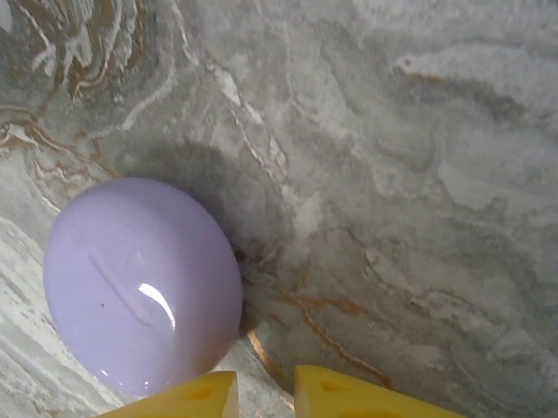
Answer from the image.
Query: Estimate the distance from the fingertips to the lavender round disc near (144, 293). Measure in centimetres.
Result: around 3.5 centimetres
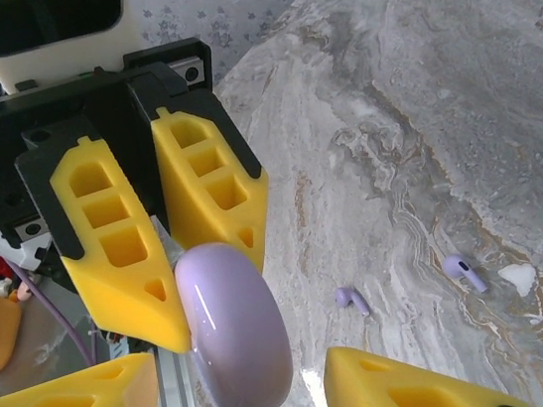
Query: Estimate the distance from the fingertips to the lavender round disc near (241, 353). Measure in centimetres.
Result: around 1.2 centimetres
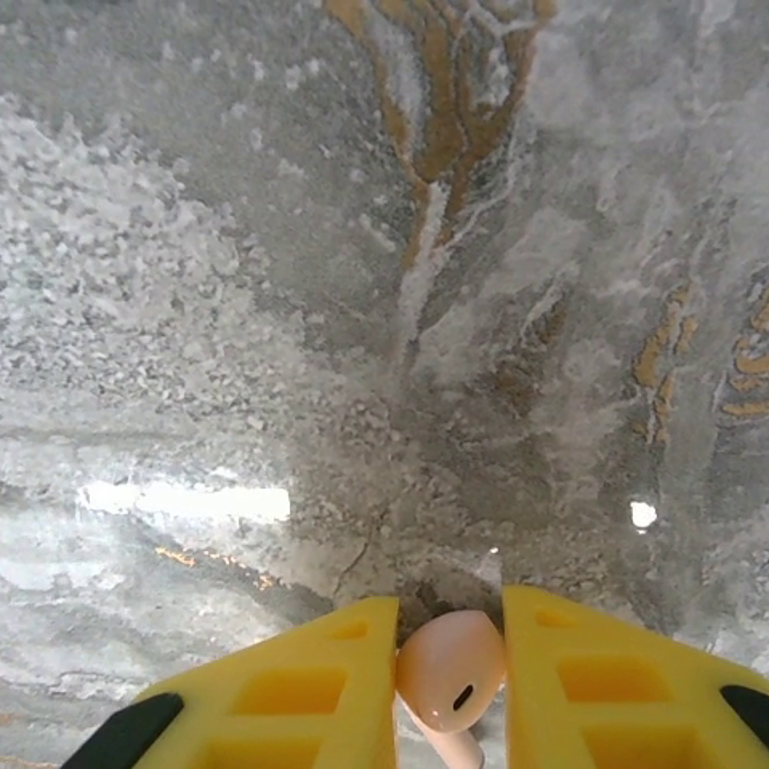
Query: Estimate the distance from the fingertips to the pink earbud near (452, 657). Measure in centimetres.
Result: around 0.8 centimetres
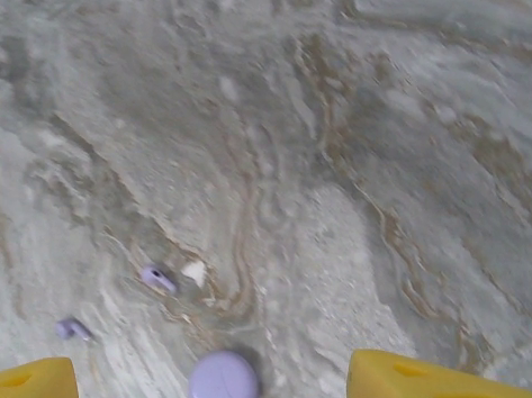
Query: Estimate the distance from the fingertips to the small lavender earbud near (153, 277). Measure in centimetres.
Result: around 26.6 centimetres
